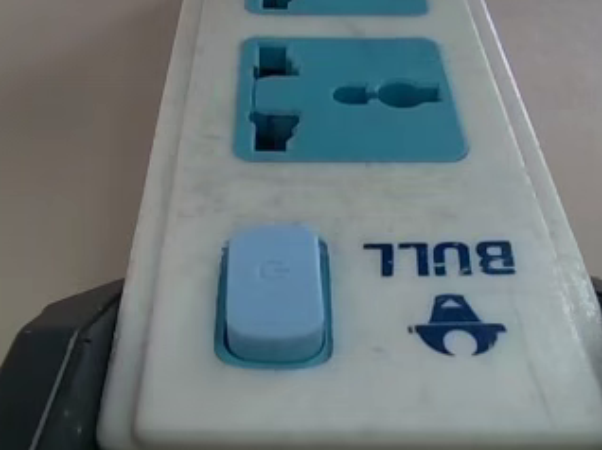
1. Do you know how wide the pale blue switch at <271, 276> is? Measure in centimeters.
1.1
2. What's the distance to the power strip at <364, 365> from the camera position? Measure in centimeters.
7.9
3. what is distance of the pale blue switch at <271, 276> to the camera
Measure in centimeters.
8.3
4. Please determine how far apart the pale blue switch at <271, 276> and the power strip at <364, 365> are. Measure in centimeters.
1.4
